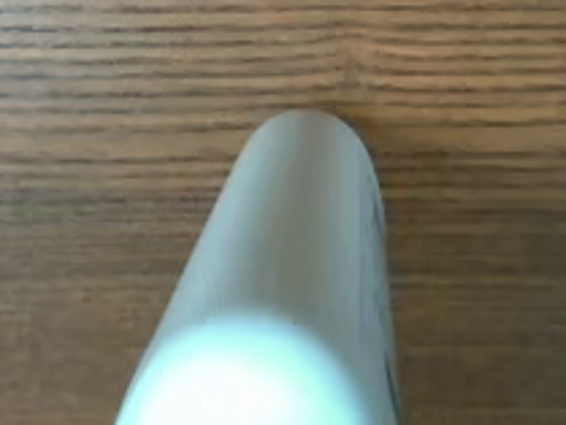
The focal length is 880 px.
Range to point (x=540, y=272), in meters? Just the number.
0.168
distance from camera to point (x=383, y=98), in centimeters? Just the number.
16.0
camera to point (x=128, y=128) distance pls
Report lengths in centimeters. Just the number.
16.5
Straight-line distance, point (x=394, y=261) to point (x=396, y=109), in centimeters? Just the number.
2.9
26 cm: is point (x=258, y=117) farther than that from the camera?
no
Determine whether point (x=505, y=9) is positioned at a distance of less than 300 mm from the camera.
yes
